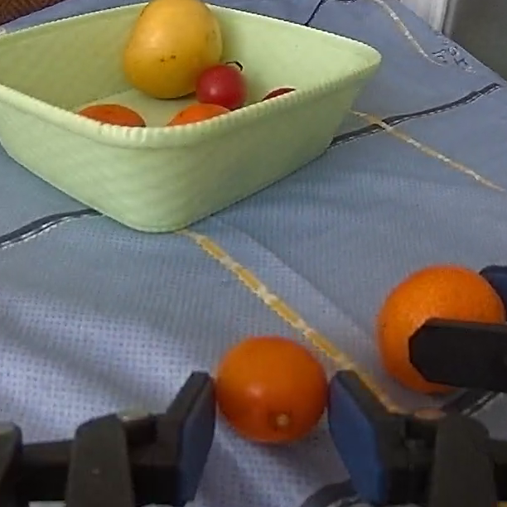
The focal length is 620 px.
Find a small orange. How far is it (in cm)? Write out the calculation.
Location: (267, 382)
Edge pixels: (270, 336), (270, 442)
Size in the image = 442 − 336 = 106 px
Physical size ≈ 2.6 cm
Depth = focal length × physical size / size in the image = 620 × 2.6 / 106 = 15.2 cm
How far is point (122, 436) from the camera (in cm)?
9.3
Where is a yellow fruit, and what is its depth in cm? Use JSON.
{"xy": [176, 41], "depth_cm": 31.7}
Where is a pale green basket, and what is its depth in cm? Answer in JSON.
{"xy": [162, 176], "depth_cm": 21.9}
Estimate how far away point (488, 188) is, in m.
0.301
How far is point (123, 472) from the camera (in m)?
0.082
